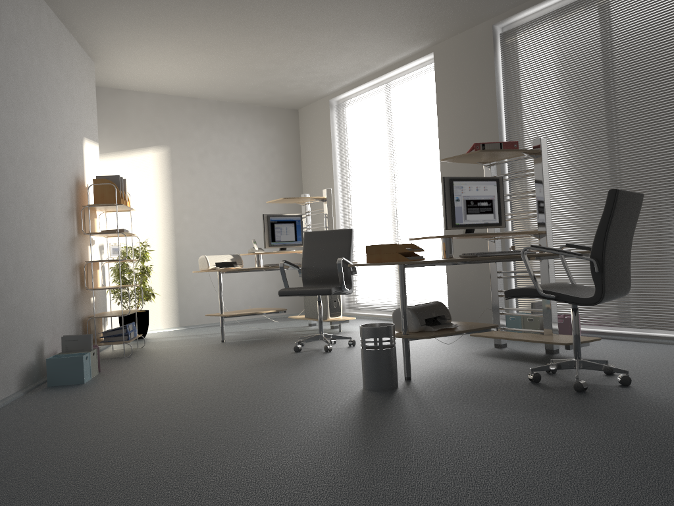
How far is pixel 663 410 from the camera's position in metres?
2.65

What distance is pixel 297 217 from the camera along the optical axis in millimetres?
6563

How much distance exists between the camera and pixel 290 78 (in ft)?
23.2

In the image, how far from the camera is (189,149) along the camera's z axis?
758cm

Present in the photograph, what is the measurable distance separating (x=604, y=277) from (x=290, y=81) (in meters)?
5.13

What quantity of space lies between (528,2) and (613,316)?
9.38 feet

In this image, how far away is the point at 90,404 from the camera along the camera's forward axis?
342 cm

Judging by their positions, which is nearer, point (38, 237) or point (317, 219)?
point (38, 237)

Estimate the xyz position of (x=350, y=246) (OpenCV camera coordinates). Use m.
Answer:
(0.12, -0.06, 5.29)

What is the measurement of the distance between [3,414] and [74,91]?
3246mm

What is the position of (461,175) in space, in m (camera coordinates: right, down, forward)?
(1.28, -0.79, 5.99)

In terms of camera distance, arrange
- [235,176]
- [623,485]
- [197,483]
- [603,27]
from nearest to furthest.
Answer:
[623,485]
[197,483]
[603,27]
[235,176]

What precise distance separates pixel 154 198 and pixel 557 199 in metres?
4.75

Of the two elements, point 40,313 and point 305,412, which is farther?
point 40,313

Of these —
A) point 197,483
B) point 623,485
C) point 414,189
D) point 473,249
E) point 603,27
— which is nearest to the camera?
point 623,485

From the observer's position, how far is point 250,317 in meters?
7.97

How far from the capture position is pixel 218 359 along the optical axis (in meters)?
4.82

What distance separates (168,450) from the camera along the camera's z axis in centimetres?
247

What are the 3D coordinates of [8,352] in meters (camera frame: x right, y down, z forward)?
(-2.08, 0.63, 3.69)

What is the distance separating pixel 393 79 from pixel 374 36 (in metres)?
1.16

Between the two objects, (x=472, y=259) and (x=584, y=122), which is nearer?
(x=472, y=259)

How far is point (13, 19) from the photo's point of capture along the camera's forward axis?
407cm

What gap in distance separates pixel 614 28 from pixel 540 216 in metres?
1.77
